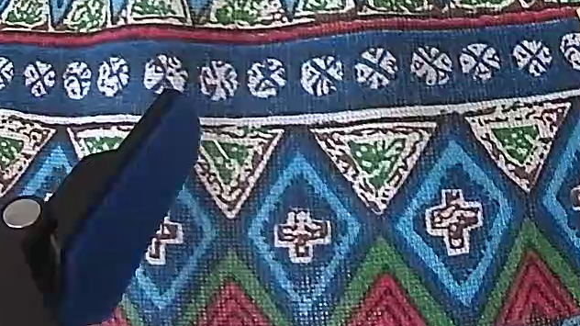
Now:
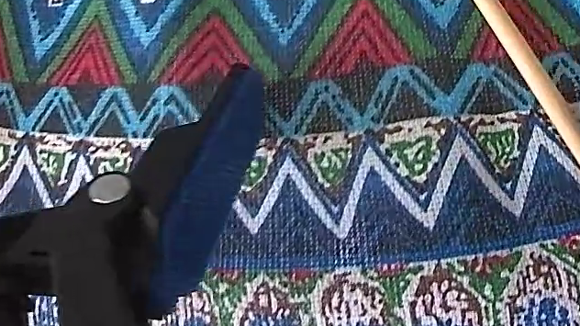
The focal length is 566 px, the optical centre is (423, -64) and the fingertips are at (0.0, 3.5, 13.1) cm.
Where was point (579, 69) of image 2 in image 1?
out of view
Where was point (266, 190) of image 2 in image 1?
out of view
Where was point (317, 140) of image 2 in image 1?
out of view
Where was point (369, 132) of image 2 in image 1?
out of view
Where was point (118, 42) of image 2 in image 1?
[128, 300]
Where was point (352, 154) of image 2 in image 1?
out of view
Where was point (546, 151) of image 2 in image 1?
out of view
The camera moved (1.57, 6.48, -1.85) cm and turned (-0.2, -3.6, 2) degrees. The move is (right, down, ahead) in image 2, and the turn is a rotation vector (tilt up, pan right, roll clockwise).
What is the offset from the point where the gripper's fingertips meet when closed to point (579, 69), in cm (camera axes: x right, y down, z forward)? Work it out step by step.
Match in image 1: out of view, so can't triangulate
Estimated depth ≈ 12.7 cm
Right of the camera ≈ 3.7 cm
Down from the camera ≈ 3.1 cm
From the fingertips = (right, down, depth) - fingertips = (3.7, 3.1, 12.7) - (0.0, 3.5, 13.1) = (3.7, -0.4, -0.4) cm
Between the fingers? maybe
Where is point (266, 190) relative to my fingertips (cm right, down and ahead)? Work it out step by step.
Match in image 1: out of view, so can't triangulate
Estimated depth ≈ 11.1 cm
Right of the camera ≈ -3.4 cm
Down from the camera ≈ 5.5 cm
From the fingertips = (right, down, depth) - fingertips = (-3.4, 5.5, 11.1) - (0.0, 3.5, 13.1) = (-3.4, 2.0, -2.0) cm
Between the fingers? maybe
